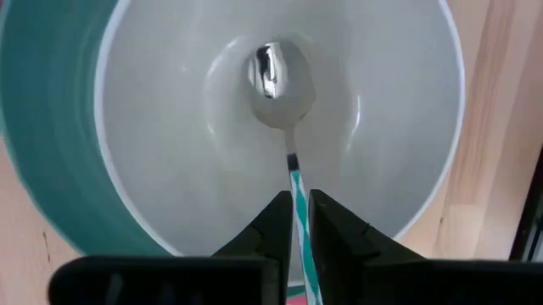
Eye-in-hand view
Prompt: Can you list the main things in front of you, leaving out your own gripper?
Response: Spoon, white bowl, teal dish, wooden surface

Prompt: What is the depth value of the point at (42, 127)? [cm] Spell it out.
Response: fourteen centimetres

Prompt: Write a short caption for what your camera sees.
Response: Gripper above a spoon in a bowl

Prompt: closer one? the spoon at (273, 85) / the white bowl at (170, 170)
Response: the white bowl

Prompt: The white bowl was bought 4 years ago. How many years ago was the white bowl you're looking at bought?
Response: 4 years ago

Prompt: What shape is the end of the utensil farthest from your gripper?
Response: Oval and rounded

